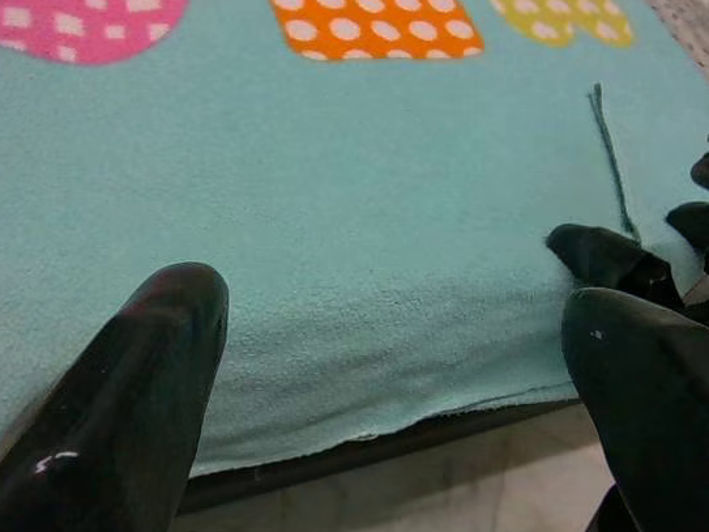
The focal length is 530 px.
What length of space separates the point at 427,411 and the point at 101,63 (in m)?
0.232

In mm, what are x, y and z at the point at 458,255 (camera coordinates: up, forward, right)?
(5, 252, 50)

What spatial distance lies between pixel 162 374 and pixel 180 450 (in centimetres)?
1.6

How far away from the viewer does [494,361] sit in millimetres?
263

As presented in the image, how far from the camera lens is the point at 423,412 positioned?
265mm

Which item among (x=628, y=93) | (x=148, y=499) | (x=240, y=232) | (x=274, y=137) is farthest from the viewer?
(x=628, y=93)

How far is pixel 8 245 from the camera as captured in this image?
0.658 ft

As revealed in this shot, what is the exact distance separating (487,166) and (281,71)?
0.123 meters

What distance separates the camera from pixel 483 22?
0.361 meters

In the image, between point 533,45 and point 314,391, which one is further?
point 533,45

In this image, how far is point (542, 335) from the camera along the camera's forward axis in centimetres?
26.4

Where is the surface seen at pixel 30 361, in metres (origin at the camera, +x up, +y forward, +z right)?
(-0.034, 0.189, -0.114)

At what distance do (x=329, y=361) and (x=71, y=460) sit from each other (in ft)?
0.578

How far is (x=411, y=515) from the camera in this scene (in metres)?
0.608

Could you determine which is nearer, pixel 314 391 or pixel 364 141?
pixel 314 391

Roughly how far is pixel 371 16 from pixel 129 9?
0.461ft

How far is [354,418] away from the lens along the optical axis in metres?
0.252

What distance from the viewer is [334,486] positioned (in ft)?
1.978

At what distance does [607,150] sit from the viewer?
321mm

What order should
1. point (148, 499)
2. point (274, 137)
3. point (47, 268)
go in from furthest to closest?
1. point (274, 137)
2. point (47, 268)
3. point (148, 499)

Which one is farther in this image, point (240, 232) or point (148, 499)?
point (240, 232)

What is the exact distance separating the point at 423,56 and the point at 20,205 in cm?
23.3

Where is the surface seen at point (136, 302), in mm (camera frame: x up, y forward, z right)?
(-5, 80, -32)
